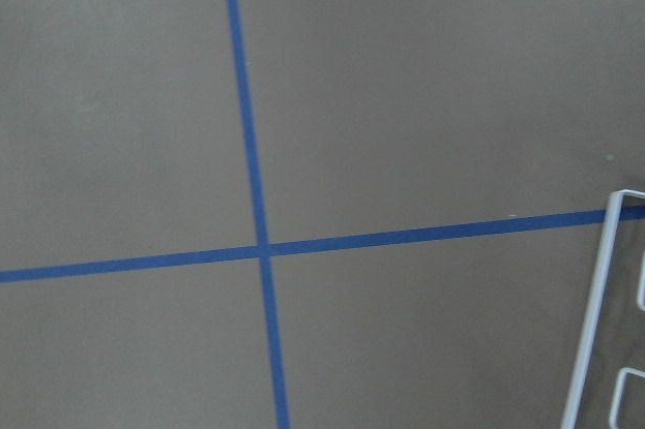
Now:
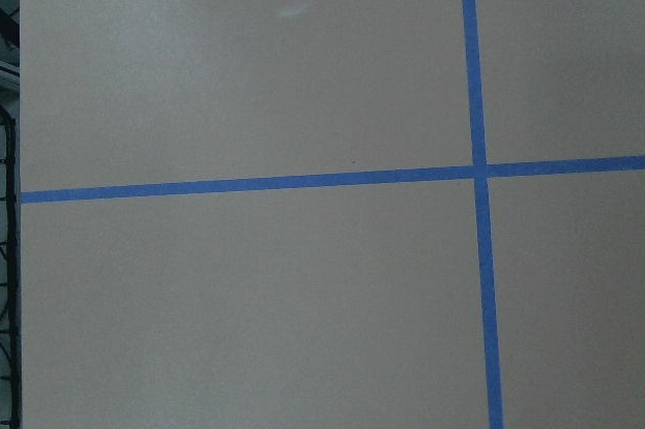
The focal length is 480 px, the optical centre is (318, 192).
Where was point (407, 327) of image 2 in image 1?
[205, 404]
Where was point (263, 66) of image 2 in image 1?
[65, 161]
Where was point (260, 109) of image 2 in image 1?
[64, 202]
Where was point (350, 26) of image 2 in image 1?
[142, 120]
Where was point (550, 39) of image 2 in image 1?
[317, 125]
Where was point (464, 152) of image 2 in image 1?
[248, 234]
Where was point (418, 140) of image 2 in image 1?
[207, 224]
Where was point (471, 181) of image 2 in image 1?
[256, 259]
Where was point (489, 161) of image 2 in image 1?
[270, 241]
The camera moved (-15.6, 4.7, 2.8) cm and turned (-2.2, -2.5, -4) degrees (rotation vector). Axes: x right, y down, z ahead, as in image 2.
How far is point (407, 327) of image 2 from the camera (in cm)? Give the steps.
Same point in image 1: (205, 404)
Lens distortion: small
Without the rotation = (205, 404) rotated by (2.2, 2.5, 4) degrees = (215, 373)
Shift in x = 215 - 407 = -192 px
Pixels from centre = 215 - 318 = -103 px
Depth = (focal length * move right - pixels from centre * move ahead) / shift = (480 * (-15.6) - (-103) * 2.8) / (-192) = (-7488 - (-288.4)) / (-192) = -7199.6 / (-192) = 37.5 cm
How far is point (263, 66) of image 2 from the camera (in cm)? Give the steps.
Same point in image 1: (65, 161)
Lens distortion: small
Without the rotation = (65, 161) rotated by (2.2, 2.5, 4) degrees = (94, 127)
Shift in x = 94 - 263 = -169 px
Pixels from centre = 94 - 318 = -224 px
Depth = (focal length * move right - pixels from centre * move ahead) / shift = (480 * (-15.6) - (-224) * 2.8) / (-169) = (-7488 - (-627.2)) / (-169) = -6860.8 / (-169) = 40.6 cm
